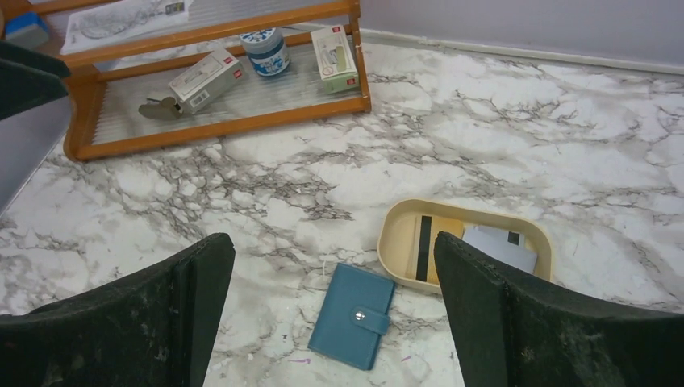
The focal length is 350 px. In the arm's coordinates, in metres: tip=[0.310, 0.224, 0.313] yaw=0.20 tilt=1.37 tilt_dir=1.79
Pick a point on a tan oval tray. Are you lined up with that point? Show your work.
Tan oval tray: pixel (398, 234)
Where the gripper would land, going straight down: (373, 329)
Offset right in the picture ≈ 0.037 m
Offset up in the picture ≈ 0.115 m
Picture right, in the arm's axes = (cos(yaw), sin(yaw)) = (cos(0.20), sin(0.20)) = (0.980, 0.199)
Picture up, in the arm's axes = (-sin(yaw), cos(yaw)) = (-0.199, 0.980)
Move = offset right × picture right + offset up × picture up = 0.037 × (0.980, 0.199) + 0.115 × (-0.199, 0.980) = (0.013, 0.120) m
New position = tip + move = (0.310, 0.224) + (0.013, 0.120) = (0.323, 0.344) m
Length of the move = √(0.013² + 0.120²) = 0.121 m
Lined up (within 0.02 m)? 0.121 ≥ 0.02, so no
